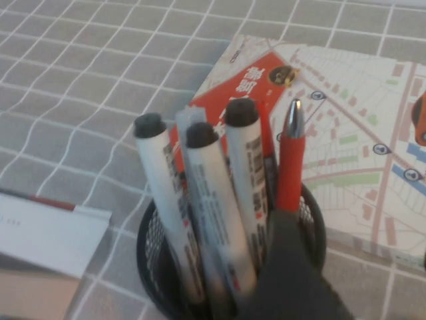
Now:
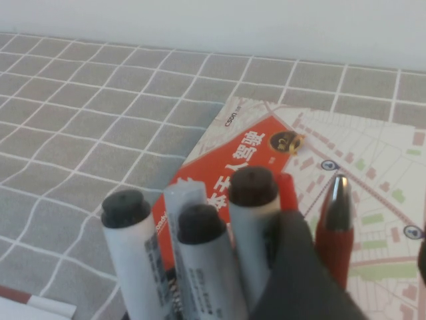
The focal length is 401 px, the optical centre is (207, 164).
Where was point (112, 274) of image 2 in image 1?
[138, 187]
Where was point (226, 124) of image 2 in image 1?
[231, 60]
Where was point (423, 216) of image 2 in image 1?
[391, 136]
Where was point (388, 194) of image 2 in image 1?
[364, 118]
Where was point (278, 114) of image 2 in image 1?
[278, 50]
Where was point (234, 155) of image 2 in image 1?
[237, 89]
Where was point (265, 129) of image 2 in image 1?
[265, 64]
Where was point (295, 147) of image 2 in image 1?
[290, 80]
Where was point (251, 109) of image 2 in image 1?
[253, 46]
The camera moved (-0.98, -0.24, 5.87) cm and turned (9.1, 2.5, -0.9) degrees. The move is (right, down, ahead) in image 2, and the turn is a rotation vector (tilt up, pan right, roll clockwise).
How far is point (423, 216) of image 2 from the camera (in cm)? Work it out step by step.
Same point in image 1: (391, 136)
Lens distortion: small
Without the rotation = (391, 136) rotated by (-9.1, -2.5, 0.9) degrees = (370, 202)
Disparity in x = 370 - 423 = -53 px
Pixels from centre = 370 - 207 = 163 px
Depth = (focal length * move right - pixels from centre * move ahead) / disparity = (401 * (-0.98) - 163 * 5.87) / (-53) = (-392.98 - 956.81) / (-53) = -1349.79 / (-53) = 25.5 cm
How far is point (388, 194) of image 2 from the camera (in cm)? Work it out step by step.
Same point in image 1: (364, 118)
Lens distortion: small
Without the rotation = (364, 118) rotated by (-9.1, -2.5, 0.9) degrees = (344, 184)
Disparity in x = 344 - 388 = -44 px
Pixels from centre = 344 - 207 = 137 px
Depth = (focal length * move right - pixels from centre * move ahead) / disparity = (401 * (-0.98) - 137 * 5.87) / (-44) = (-392.98 - 804.19) / (-44) = -1197.17 / (-44) = 27.2 cm
